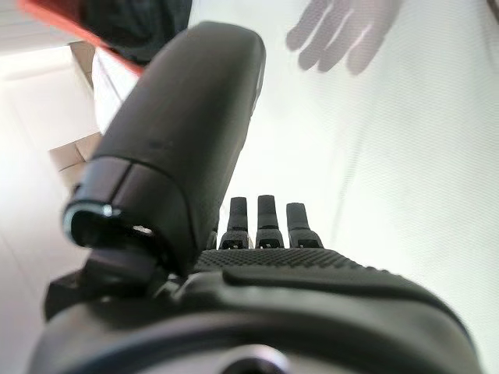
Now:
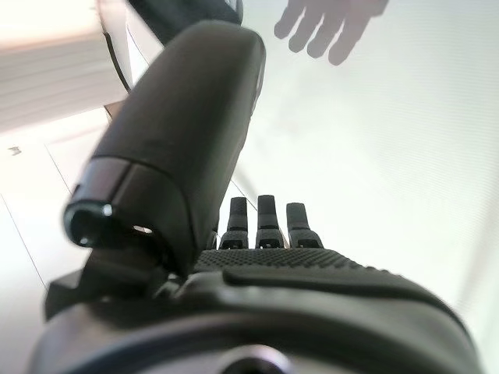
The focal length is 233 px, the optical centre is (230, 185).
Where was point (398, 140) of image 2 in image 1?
[289, 103]
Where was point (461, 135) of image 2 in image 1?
[327, 102]
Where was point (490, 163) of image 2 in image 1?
[342, 125]
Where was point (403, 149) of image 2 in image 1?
[292, 110]
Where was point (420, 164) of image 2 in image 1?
[302, 123]
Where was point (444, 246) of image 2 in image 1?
[313, 190]
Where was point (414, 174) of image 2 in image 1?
[298, 132]
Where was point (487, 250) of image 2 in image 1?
[337, 193]
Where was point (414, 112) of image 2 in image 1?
[300, 80]
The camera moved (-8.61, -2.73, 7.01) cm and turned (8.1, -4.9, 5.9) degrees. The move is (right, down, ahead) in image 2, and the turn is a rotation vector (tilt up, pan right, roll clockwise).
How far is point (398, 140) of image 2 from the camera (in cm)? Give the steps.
Same point in image 1: (289, 103)
Lens distortion: small
Corrected for the turn = (289, 103) rotated by (-8.1, 4.9, -5.9) degrees = (301, 131)
Disparity in x = 301 - 398 = -97 px
Pixels from centre = 301 - 230 = 71 px
Depth = (focal length * move right - pixels from centre * move ahead) / disparity = (233 * (-8.61) - 71 * 7.01) / (-97) = (-2006.13 - 497.71) / (-97) = -2503.84 / (-97) = 25.8 cm
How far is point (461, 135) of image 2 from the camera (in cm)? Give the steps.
Same point in image 1: (327, 102)
Lens distortion: small
Corrected for the turn = (327, 102) rotated by (-8.1, 4.9, -5.9) degrees = (339, 125)
Disparity in x = 339 - 461 = -122 px
Pixels from centre = 339 - 230 = 109 px
Depth = (focal length * move right - pixels from centre * move ahead) / disparity = (233 * (-8.61) - 109 * 7.01) / (-122) = (-2006.13 - 764.09) / (-122) = -2770.22 / (-122) = 22.7 cm
